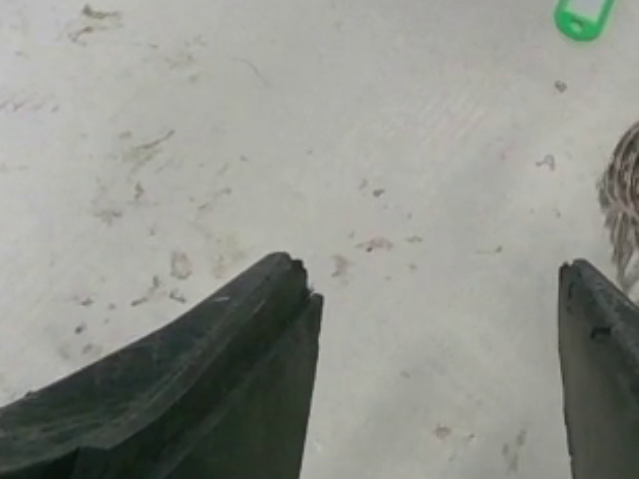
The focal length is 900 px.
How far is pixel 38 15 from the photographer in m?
0.355

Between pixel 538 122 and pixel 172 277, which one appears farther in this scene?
pixel 538 122

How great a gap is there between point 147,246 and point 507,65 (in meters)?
0.162

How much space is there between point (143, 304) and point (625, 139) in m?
0.187

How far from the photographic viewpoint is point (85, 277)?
0.320 meters

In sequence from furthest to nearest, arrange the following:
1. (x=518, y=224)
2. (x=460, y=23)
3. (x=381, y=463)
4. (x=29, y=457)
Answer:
(x=460, y=23), (x=518, y=224), (x=381, y=463), (x=29, y=457)

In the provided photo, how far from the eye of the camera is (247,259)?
1.072 ft

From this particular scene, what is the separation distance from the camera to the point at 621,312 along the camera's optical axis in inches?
4.32

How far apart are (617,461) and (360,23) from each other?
0.303 metres

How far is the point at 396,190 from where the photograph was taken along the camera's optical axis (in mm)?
341

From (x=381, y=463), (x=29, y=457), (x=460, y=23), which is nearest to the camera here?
(x=29, y=457)

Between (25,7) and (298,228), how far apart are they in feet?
0.448

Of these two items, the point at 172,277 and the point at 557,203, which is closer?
the point at 172,277

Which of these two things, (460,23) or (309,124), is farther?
(460,23)

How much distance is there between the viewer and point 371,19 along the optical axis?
36.8 centimetres

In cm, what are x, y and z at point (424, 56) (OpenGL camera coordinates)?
(4.4, 7.6, -36.4)

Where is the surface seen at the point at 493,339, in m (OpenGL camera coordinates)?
(0.064, -0.036, -0.323)

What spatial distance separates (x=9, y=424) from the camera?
0.085m

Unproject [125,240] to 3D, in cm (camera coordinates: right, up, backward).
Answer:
(-6.5, 0.0, -32.6)

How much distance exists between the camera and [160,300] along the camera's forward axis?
31.9cm

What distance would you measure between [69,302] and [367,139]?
0.121 meters

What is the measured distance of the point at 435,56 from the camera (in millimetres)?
365
